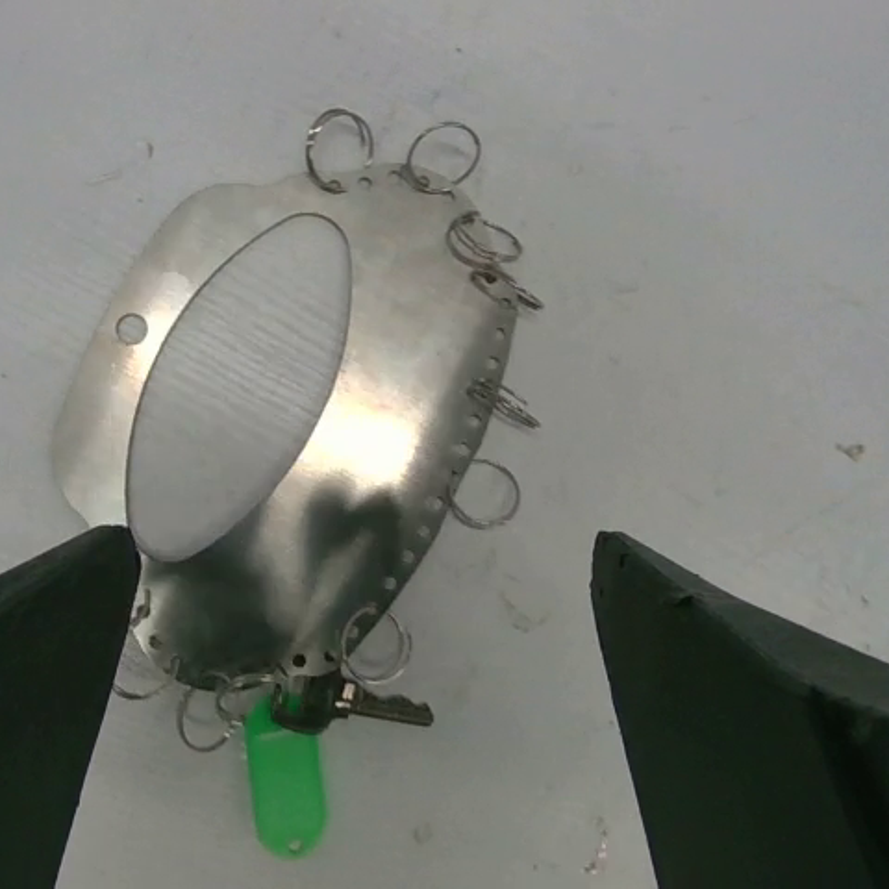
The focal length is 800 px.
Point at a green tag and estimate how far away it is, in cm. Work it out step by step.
Position in the image: (280, 751)
Opposite edges: (251, 782), (321, 773)
Size in pixels = √((321 - 251)² + (782 - 773)²) = 71 px
True size ≈ 2.1 cm
Distance from the camera = focal length × true size / size in pixels = 800 × 2.1 / 71 = 23.7 cm
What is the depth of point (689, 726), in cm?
10.0
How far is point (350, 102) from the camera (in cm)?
24.9
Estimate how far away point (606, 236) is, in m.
0.265
